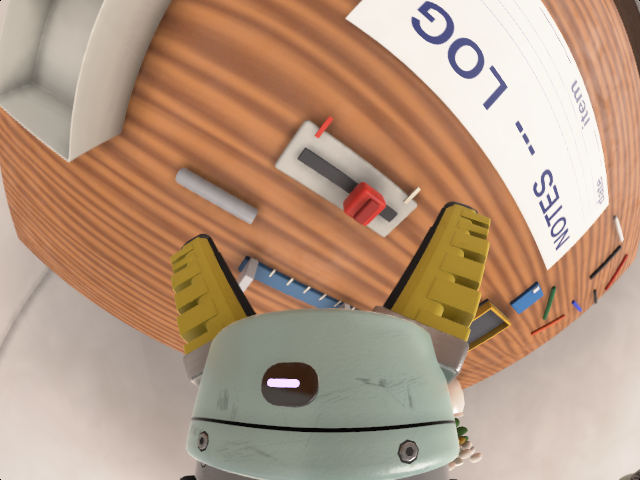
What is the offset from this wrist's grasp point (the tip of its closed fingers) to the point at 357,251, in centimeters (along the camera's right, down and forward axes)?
(3.8, 1.2, 14.4)

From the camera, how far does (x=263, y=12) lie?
120 millimetres

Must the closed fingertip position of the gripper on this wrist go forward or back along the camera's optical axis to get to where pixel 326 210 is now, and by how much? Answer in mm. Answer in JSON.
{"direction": "forward", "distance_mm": 112}

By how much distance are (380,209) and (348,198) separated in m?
0.027

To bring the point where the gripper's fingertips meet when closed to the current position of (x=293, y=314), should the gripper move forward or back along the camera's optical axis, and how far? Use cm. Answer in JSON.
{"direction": "back", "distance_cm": 7.3}

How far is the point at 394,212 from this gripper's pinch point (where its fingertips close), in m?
0.121

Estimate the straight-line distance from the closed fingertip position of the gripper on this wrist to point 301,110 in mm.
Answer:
119

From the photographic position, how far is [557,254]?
259 mm

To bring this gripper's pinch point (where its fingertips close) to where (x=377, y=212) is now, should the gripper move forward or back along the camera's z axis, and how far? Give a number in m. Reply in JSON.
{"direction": "forward", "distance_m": 0.070}

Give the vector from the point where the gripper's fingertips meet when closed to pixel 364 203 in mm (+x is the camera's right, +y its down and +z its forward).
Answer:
(32, -29, 65)

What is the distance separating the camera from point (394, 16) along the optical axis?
0.118 m

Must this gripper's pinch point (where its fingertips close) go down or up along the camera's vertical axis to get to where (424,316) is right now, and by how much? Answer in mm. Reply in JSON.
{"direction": "down", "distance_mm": 19}

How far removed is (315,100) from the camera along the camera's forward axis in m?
0.167

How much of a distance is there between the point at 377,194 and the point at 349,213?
2.7 centimetres

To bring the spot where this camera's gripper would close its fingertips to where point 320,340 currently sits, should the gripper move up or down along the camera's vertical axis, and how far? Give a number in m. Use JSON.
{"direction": "down", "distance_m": 0.017}

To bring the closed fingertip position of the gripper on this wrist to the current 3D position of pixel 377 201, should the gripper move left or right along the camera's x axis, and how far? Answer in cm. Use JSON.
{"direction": "right", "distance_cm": 4.2}

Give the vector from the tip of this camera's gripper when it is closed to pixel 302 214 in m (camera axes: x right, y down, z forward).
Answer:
(-0.020, -0.026, 0.116)

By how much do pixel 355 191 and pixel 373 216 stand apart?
0.025 metres

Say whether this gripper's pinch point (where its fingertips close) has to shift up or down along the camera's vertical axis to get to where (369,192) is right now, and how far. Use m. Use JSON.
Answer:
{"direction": "up", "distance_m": 0.037}

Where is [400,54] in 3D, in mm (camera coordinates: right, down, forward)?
(61, -142, 138)
